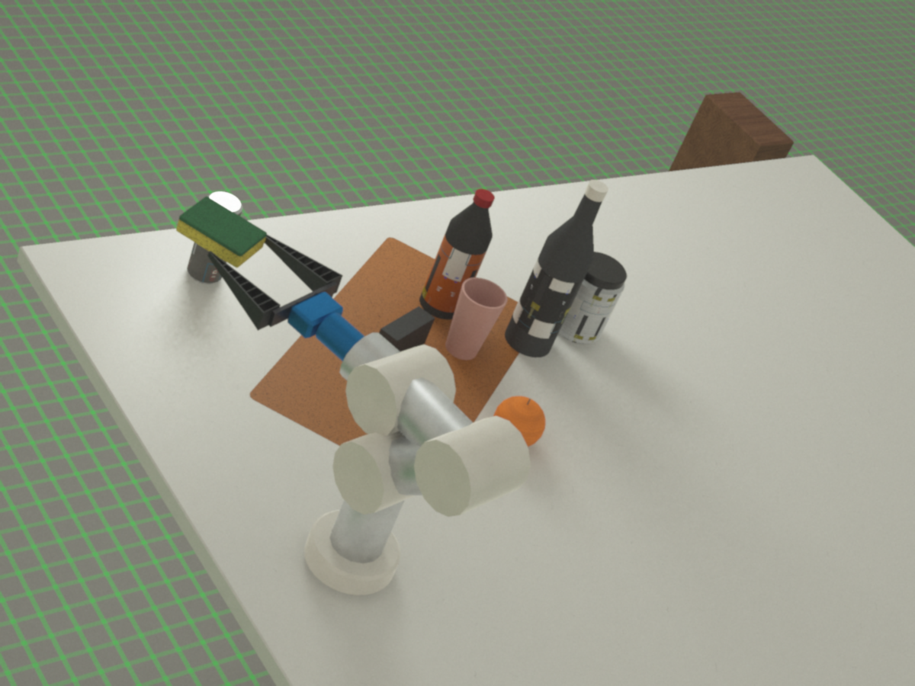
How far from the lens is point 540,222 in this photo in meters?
2.781

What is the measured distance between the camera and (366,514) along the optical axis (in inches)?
76.20

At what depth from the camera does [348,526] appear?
195.9cm

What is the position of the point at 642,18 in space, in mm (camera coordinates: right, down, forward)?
(618, -1085, 5406)

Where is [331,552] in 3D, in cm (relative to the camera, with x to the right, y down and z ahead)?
(-15.5, 25.7, 198.4)

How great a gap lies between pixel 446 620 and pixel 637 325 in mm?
794

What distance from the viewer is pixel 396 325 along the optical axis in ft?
7.692

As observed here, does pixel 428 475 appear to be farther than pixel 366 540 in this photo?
No

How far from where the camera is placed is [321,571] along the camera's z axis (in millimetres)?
1978

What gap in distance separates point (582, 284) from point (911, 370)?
690 millimetres

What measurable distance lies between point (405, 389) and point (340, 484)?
14.4 cm

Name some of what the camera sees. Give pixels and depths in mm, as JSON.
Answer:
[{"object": "sponge", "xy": [221, 232], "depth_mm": 2028}, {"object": "cup", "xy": [474, 316], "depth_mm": 2358}]

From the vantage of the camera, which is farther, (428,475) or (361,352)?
(361,352)

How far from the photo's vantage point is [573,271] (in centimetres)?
237.7

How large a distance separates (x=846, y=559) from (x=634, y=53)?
3092mm

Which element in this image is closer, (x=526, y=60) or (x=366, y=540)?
(x=366, y=540)

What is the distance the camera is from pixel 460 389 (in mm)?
2362

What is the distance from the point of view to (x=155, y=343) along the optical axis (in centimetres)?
222.6
